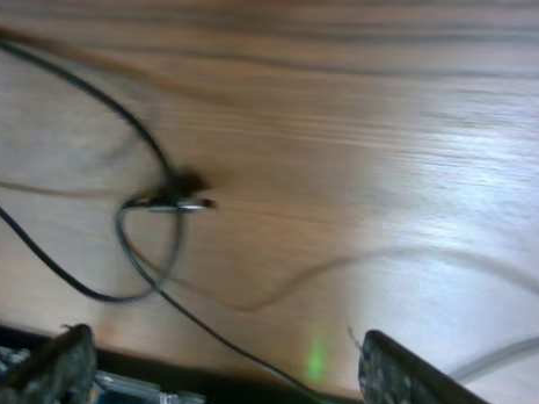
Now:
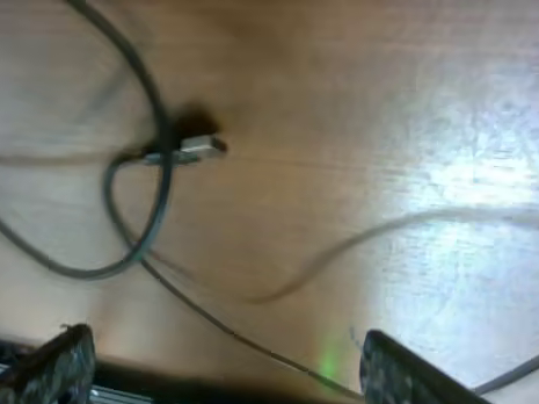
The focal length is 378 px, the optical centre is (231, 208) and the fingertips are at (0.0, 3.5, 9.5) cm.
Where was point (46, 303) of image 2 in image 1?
[64, 304]
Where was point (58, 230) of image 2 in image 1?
[77, 249]
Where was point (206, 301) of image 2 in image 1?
[202, 308]
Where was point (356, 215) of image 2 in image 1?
[320, 252]
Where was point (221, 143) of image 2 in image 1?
[211, 201]
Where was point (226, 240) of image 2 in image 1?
[217, 265]
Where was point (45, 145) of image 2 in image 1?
[67, 185]
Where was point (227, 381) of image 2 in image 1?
[229, 371]
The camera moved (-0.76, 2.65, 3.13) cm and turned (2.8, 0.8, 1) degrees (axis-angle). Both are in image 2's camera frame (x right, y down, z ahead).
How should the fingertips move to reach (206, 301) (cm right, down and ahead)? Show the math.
In image 1: (202, 308)
Lens distortion: small
Corrected for the turn = (202, 308) rotated by (-2.8, -0.8, -1) degrees = (198, 329)
Disparity in y = 329 − 301 = 28 px
Pixels from centre = 329 − 208 = 121 px
Depth = (focal length × move down − pixels from centre × move ahead) / disparity = (378 × 2.65 − 121 × 3.13) / 28 = (1001.7 − 378.73) / 28 = 622.97 / 28 = 22.2 cm
Right of the camera = (x − centre x) × depth / focal length = (206 − 231) × 22.2 / 378 = -1.5 cm
Down from the camera = (y − centre y) × depth / focal length = (301 − 208) × 22.2 / 378 = 5.5 cm
From the fingertips = (right, down, depth) − fingertips = (-1.5, 5.5, 22.2) − (0.0, 3.5, 9.5) = (-1.5, 2.0, 12.7) cm
Between the fingers? no
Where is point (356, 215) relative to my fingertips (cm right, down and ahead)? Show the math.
In image 1: (320, 252)
Lens distortion: small
Corrected for the turn = (320, 252) rotated by (-2.8, -0.8, -1) degrees = (316, 269)
Disparity in y = 269 − 215 = 54 px
Pixels from centre = 269 − 208 = 61 px
Depth = (focal length × move down − pixels from centre × move ahead) / disparity = (378 × 2.65 − 61 × 3.13) / 54 = (1001.7 − 190.93) / 54 = 810.77 / 54 = 15.0 cm
Right of the camera = (x − centre x) × depth / focal length = (356 − 231) × 15.0 / 378 = 5.0 cm
Down from the camera = (y − centre y) × depth / focal length = (215 − 208) × 15.0 / 378 = 0.3 cm
From the fingertips = (right, down, depth) − fingertips = (5.0, 0.3, 15.0) − (0.0, 3.5, 9.5) = (5.0, -3.2, 5.5) cm
Between the fingers? no
